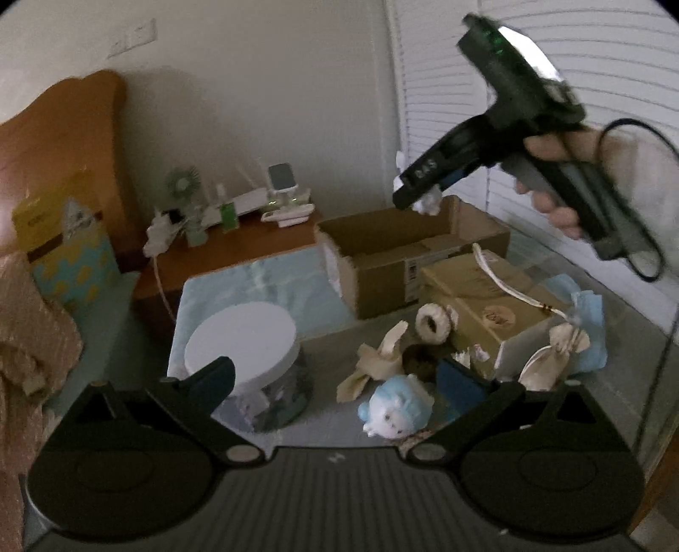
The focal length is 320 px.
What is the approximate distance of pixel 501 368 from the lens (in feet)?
0.756

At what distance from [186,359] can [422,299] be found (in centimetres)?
24.2

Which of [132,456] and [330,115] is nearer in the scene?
[132,456]

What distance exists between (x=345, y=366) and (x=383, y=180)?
891mm

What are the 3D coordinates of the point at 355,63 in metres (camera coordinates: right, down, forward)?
(0.064, -0.706, 0.826)

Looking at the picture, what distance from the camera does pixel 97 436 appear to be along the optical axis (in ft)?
0.172

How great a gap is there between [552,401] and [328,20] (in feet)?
3.565

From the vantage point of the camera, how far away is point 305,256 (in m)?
0.492

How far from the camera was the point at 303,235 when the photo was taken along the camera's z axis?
0.715m

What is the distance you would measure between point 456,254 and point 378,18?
90.3cm

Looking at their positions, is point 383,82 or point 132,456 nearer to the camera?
point 132,456

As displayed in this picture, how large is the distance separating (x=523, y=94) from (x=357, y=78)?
2.979ft

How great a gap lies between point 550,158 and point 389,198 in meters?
0.971

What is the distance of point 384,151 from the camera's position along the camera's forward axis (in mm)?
993

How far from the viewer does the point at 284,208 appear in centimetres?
81.2

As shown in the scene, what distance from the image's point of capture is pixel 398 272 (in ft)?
1.077

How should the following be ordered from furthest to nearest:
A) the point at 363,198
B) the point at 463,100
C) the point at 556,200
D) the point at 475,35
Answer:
the point at 363,198 → the point at 463,100 → the point at 556,200 → the point at 475,35

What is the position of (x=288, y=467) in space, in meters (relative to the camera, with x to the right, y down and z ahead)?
(-0.009, 0.036, 0.055)

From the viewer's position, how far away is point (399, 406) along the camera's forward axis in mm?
204

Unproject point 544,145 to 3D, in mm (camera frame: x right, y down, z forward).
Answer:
(125, -84, 146)

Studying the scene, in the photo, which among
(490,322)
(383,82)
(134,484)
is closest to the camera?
(134,484)

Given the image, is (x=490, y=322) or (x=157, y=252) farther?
(x=157, y=252)

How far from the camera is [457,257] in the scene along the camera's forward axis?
0.326 meters
